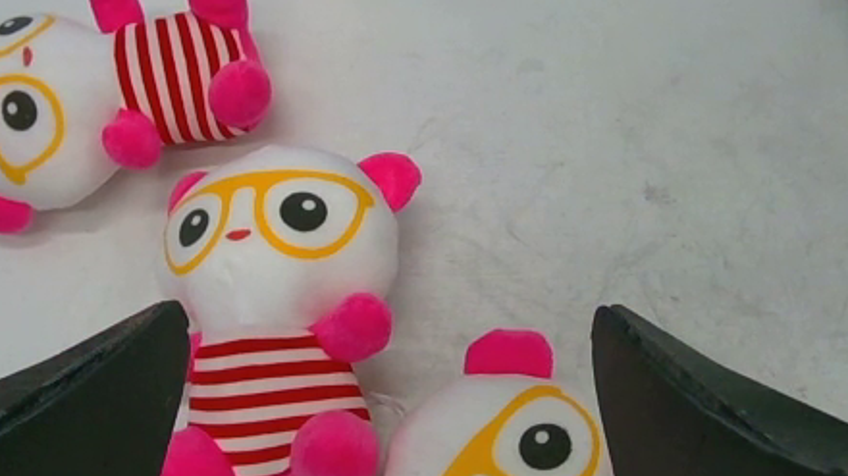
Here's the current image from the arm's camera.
- Would the right arm have the shorter reach to the toy, if arms stood at the photo's left and right edges?
- No.
- Hauling the toy over to the striped doll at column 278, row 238, which side of the toy is the leading side, left or right?
- Right.
